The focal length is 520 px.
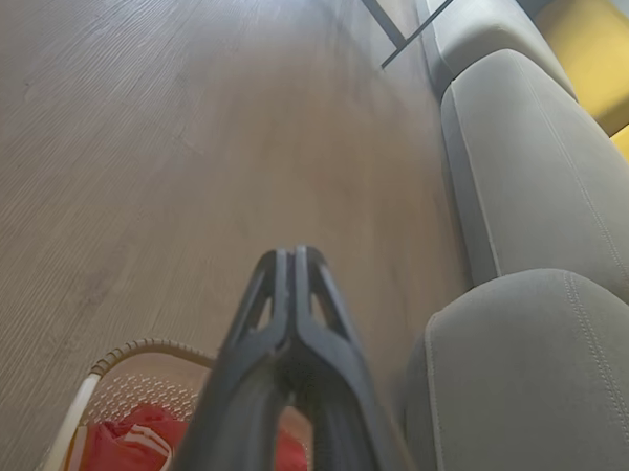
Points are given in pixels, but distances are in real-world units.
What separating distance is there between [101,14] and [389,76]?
0.951 m

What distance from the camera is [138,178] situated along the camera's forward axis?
28.00 inches

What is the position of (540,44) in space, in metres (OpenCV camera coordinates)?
(0.818, -0.696, 1.819)

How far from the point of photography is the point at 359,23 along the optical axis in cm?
166.5

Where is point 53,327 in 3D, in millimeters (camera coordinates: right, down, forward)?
(-277, 97, 543)

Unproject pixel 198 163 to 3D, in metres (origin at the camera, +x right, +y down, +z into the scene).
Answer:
(-0.185, -0.115, 0.805)

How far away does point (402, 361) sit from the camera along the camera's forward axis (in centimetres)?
87.1

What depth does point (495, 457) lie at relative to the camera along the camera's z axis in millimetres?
591

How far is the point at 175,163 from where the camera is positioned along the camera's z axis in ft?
2.528

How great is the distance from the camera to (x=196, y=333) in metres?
0.651

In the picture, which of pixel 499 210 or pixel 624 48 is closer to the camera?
pixel 499 210

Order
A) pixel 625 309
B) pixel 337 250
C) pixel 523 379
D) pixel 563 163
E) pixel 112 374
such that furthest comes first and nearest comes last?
pixel 563 163, pixel 337 250, pixel 625 309, pixel 523 379, pixel 112 374

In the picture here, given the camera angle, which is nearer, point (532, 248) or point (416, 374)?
point (416, 374)

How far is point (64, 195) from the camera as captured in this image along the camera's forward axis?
2.043ft

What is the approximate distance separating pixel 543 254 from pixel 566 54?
1445 millimetres

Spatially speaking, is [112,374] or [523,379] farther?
[523,379]

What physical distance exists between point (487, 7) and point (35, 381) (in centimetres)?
177.2

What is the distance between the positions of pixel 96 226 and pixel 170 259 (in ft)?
0.334

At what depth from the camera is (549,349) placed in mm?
601

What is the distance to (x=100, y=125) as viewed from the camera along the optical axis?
28.01 inches

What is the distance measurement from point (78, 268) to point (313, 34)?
3.360ft

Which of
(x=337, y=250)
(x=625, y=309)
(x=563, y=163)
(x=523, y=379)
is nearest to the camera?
(x=523, y=379)

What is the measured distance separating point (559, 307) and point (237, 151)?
552 millimetres
